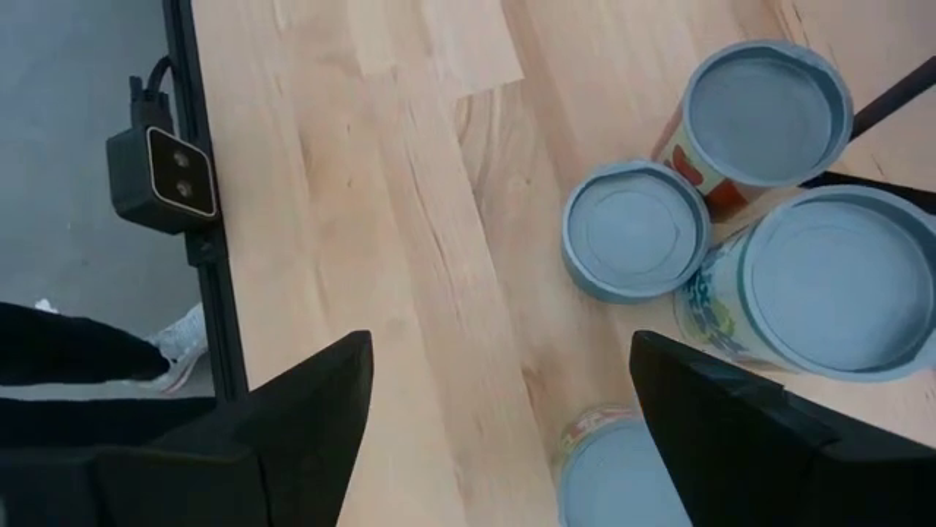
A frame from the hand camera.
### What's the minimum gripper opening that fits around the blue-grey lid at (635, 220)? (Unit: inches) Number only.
2.5

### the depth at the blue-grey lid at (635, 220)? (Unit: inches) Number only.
8.7

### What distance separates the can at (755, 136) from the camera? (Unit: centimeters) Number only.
19.7

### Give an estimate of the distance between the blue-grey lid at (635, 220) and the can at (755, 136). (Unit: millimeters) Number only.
58

